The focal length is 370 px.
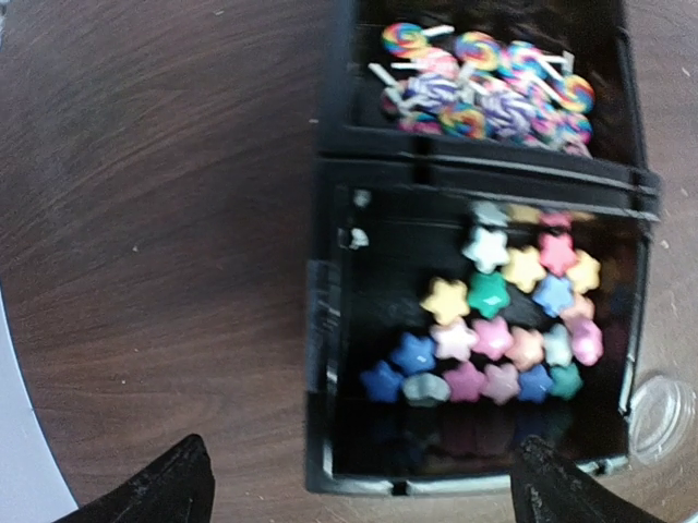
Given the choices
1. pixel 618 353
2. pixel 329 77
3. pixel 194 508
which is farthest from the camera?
pixel 618 353

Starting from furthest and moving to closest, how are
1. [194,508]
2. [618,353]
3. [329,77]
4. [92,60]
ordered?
[92,60] > [618,353] > [329,77] > [194,508]

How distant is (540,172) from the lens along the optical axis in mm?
116

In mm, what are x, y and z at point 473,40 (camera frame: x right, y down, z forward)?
(67, -134, 177)

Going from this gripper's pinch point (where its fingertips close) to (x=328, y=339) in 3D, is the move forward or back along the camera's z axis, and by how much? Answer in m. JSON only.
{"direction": "forward", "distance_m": 0.024}

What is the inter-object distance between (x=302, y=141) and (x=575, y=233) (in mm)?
161

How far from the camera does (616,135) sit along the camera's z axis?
162 millimetres

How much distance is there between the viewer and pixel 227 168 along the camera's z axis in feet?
0.64

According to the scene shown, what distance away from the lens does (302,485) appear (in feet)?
0.65

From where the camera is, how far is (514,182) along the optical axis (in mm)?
116

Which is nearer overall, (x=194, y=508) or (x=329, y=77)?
(x=194, y=508)

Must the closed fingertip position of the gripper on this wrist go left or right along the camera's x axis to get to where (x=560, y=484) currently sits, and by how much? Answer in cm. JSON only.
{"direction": "right", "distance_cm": 4.6}

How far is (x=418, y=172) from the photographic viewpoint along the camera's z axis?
0.381 ft

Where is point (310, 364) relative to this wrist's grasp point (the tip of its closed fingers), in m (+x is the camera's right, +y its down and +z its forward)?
(-0.017, -0.023, 0.025)

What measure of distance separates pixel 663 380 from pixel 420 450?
0.21m

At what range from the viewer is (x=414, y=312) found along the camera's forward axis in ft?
0.63

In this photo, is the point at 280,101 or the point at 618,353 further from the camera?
the point at 280,101

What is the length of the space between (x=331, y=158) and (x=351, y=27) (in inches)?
2.06

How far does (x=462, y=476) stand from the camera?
0.394 ft

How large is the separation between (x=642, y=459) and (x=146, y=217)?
0.39m

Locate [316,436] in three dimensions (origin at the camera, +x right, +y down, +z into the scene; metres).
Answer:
(-0.014, 0.057, 0.118)

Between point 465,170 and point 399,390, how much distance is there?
0.12 m

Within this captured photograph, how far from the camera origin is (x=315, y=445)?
0.12 m

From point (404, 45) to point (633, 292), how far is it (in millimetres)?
184

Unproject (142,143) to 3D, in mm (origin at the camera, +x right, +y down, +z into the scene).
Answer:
(-135, -81, 193)

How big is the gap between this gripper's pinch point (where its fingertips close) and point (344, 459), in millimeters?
41
